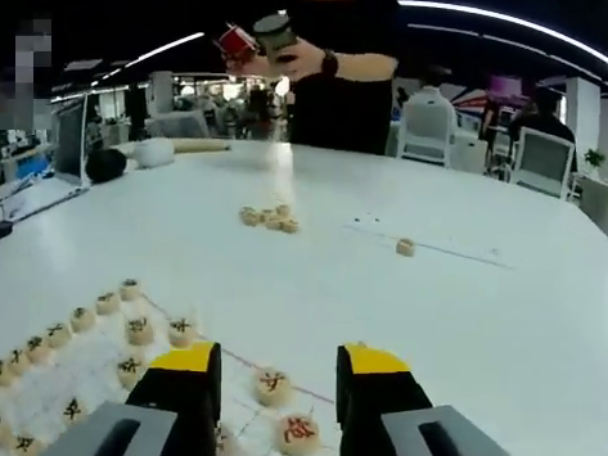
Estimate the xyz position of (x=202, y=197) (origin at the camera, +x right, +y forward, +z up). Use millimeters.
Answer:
(-202, 514, 61)

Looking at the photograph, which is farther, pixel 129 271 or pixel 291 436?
pixel 129 271

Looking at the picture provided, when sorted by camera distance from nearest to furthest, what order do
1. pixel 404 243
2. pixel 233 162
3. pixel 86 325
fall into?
pixel 86 325, pixel 404 243, pixel 233 162

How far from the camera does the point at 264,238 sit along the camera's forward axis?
372mm

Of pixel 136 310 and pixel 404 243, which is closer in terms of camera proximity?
pixel 136 310

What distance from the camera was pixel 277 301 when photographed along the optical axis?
258 millimetres

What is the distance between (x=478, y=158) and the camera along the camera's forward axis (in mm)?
2367

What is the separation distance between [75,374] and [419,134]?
267.2cm

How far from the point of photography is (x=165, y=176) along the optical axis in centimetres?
66.2

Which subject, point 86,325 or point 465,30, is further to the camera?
point 465,30

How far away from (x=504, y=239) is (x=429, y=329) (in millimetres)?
289

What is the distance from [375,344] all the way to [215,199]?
400 millimetres

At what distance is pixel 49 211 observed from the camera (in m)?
0.43

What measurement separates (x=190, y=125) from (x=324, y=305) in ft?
4.95

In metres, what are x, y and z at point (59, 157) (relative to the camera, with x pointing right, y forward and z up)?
(-0.802, 0.607, 0.232)

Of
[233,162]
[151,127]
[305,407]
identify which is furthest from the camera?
[151,127]

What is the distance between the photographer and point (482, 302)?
0.25 m

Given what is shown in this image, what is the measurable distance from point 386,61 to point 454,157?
203.3 cm

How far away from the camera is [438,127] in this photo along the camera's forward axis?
7.038 ft

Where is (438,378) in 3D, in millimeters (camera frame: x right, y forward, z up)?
(110, 173, -119)

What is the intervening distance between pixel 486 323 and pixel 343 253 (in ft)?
0.64

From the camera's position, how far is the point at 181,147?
981mm

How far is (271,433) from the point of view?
0.450 feet
